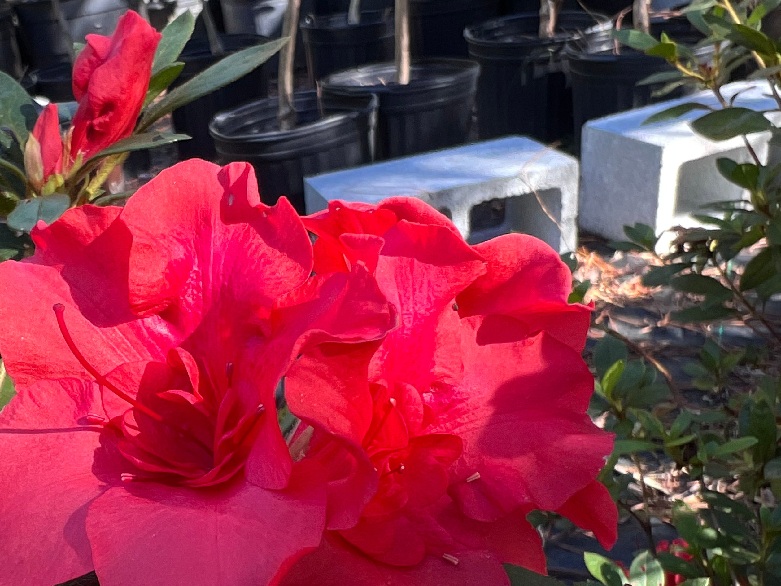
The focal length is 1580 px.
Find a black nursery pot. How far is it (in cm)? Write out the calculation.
Location: (290, 145)
Opposite edges: (213, 141), (368, 144)
Apparent span = sqrt((368 - 213)^2 + (144 - 141)^2) = 155 px
Physical span: about 24.9 cm
Distance from the camera = focal length * physical span / apparent span = 1580 * 24.9 / 155 = 253.8 cm
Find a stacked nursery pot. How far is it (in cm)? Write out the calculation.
Location: (409, 104)
Opposite edges: (320, 96), (472, 109)
Apparent span = sqrt((472 - 320)^2 + (109 - 96)^2) = 153 px
Physical span: about 26.8 cm
Distance from the camera = focal length * physical span / apparent span = 1580 * 26.8 / 153 = 276.8 cm
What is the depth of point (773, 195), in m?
1.413
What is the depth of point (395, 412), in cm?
79.7
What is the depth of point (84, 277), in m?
0.822
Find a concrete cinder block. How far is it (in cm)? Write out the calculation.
Location: (472, 187)
Opposite edges: (309, 178), (576, 192)
Apparent span = sqrt((576 - 309)^2 + (192 - 178)^2) = 267 px
Physical span: about 38.6 cm
Distance from the camera = focal length * physical span / apparent span = 1580 * 38.6 / 267 = 228.4 cm
